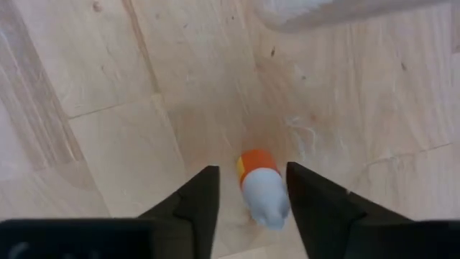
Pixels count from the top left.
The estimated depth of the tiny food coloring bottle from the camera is 0.09 metres.
